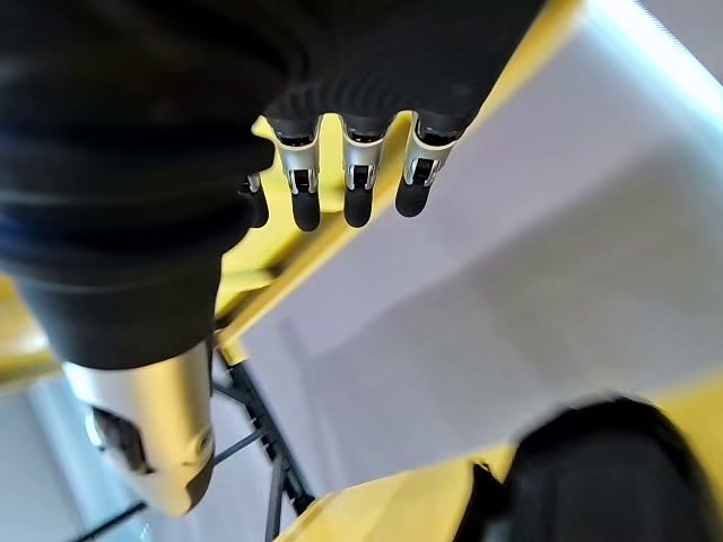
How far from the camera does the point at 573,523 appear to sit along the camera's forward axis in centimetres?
17.7

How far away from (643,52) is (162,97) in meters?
0.286

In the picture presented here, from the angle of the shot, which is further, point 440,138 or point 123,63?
point 440,138

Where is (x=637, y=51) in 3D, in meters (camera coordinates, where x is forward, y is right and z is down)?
(0.213, 0.177, -0.143)

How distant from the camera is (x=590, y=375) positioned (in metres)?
0.282

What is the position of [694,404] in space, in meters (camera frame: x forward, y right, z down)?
(0.189, 0.188, 0.063)

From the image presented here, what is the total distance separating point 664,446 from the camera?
0.558 feet

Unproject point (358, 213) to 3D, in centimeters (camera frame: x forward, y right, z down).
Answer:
(18.3, 0.7, -3.8)

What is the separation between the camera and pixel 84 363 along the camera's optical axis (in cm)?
6.5

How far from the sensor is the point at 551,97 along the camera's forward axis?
246 mm

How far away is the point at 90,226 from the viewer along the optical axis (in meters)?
0.052

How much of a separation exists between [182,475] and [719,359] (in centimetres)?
32.2

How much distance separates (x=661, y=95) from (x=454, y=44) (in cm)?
23.8

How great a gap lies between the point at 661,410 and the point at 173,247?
10.49 inches

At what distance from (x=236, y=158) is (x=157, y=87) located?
0.049ft

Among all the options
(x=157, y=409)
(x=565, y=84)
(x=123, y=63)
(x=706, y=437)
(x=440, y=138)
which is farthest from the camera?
(x=565, y=84)

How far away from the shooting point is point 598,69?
0.227m

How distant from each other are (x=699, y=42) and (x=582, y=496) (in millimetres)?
252

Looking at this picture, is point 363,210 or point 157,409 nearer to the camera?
point 157,409

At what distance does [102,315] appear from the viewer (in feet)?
0.188

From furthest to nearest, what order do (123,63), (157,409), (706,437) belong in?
1. (706,437)
2. (157,409)
3. (123,63)

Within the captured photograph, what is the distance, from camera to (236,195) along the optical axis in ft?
0.210
